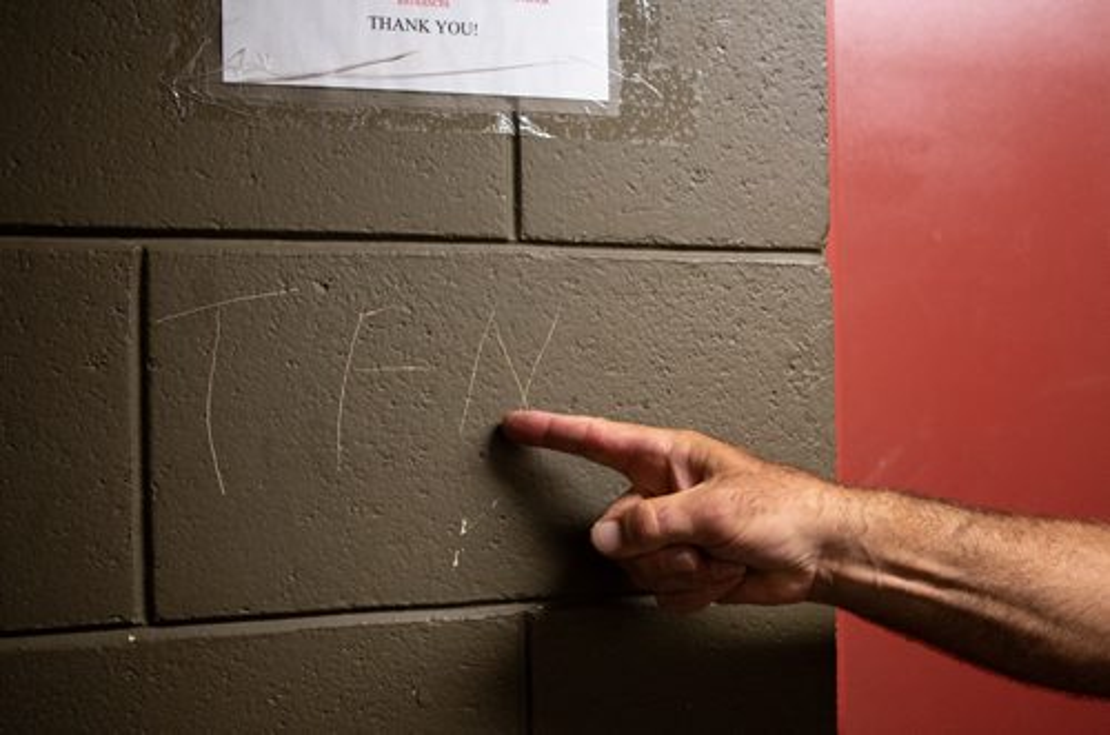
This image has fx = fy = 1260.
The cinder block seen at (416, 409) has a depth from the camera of 717mm.
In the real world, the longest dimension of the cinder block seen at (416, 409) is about 390mm.
